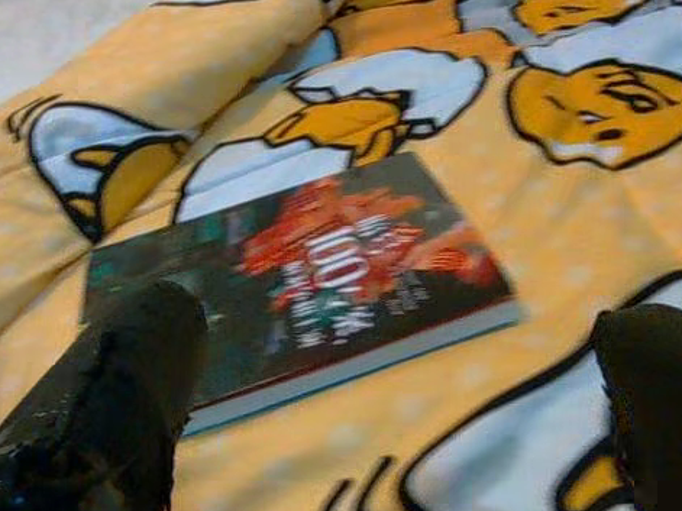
Input: which of the surface at [212, 259] and the surface at [543, 462] does the camera see from farther away
Output: The surface at [212, 259]
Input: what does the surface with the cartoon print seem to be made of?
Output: it looks like soft fabric.
Input: Depth of the book at pixel [314, 280] from the viewer in metres?
Output: 0.287 meters
Input: distance camera the surface at [206, 252]
[metres]
Output: 0.327 meters
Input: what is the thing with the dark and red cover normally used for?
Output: it's normally used for reading.
Input: Need the farther of the surface at [597, 196] and the surface at [107, 213] from the camera.
Output: The surface at [107, 213]
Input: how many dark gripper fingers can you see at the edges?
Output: two of them
